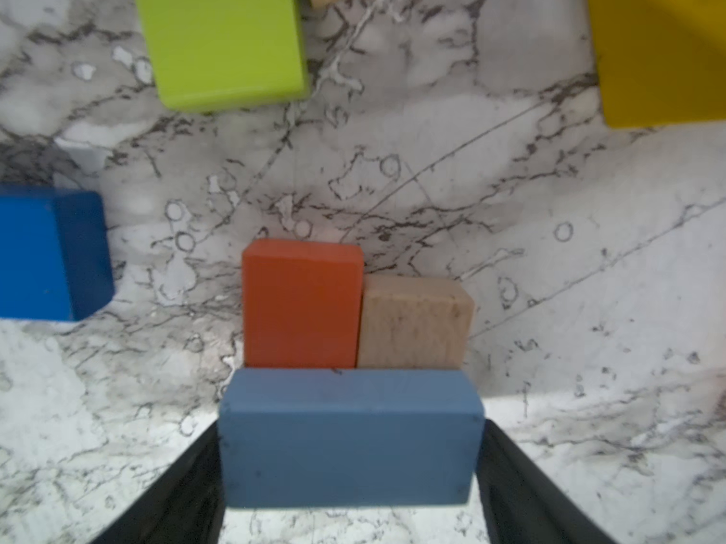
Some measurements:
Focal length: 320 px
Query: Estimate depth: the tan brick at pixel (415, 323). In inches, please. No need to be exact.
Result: Measured from the camera, the tan brick at pixel (415, 323) is 3 in away.
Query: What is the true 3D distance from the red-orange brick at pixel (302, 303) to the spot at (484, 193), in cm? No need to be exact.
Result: From the red-orange brick at pixel (302, 303) to the spot at (484, 193) it is 6 cm.
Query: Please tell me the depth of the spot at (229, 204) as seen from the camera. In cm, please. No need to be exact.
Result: Looking through the camera, the spot at (229, 204) is about 9 cm away.
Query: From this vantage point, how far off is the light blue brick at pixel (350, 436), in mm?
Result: Along the camera's viewing axis, the light blue brick at pixel (350, 436) is 74 mm out.
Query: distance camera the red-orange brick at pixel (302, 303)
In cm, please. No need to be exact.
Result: The depth of the red-orange brick at pixel (302, 303) is 8 cm.
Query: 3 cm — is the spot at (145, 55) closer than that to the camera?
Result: nope
